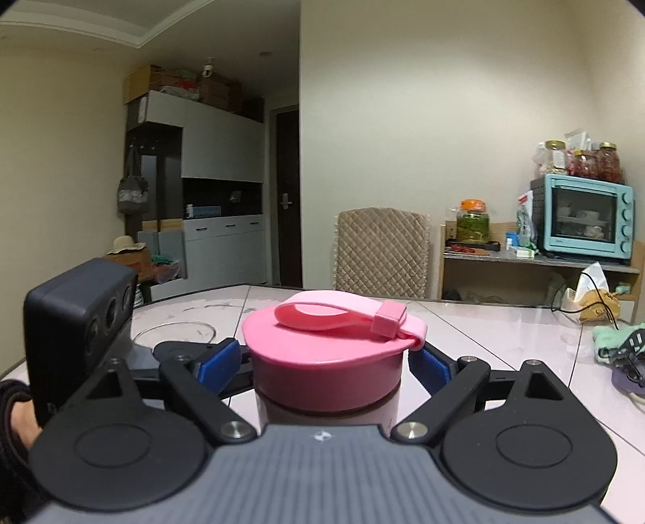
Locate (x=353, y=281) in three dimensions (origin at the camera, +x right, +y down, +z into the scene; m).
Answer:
(0.129, 0.041, 1.338)

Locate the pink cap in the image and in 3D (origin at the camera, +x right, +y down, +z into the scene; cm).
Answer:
(327, 363), at (0.1, 3.4, 11.0)

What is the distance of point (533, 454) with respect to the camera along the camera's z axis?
0.038 m

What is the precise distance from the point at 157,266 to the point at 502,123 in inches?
97.28

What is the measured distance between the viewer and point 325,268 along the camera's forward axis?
1.572 m

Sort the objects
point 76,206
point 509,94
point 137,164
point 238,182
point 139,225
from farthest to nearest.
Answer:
point 238,182
point 139,225
point 137,164
point 76,206
point 509,94

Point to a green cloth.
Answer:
(617, 343)

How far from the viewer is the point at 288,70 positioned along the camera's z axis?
244.2 cm

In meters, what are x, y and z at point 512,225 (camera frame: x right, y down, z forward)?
(0.823, -0.205, 1.119)

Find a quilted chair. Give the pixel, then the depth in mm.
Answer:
[381, 252], 1287 mm

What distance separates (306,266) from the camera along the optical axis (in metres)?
1.630

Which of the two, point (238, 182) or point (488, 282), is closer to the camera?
point (488, 282)

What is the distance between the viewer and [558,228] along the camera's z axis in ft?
2.830

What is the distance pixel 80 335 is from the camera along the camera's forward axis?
0.083 meters

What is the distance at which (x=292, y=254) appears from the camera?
3330 millimetres

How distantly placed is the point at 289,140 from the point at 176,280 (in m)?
1.961

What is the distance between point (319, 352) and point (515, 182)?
1362mm

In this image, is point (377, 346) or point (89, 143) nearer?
point (377, 346)

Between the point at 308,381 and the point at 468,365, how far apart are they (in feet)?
0.200

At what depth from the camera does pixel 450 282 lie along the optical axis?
124.3 centimetres

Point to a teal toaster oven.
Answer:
(585, 218)
